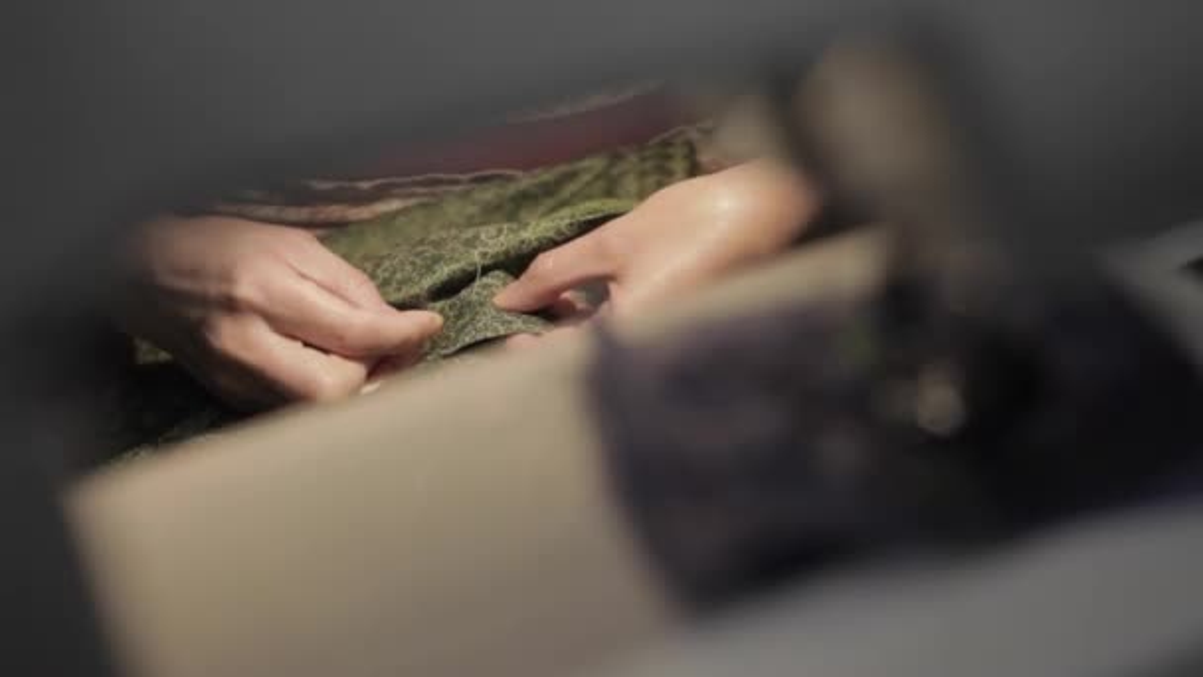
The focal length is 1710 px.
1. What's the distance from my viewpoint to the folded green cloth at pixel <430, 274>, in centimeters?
78.5 cm.
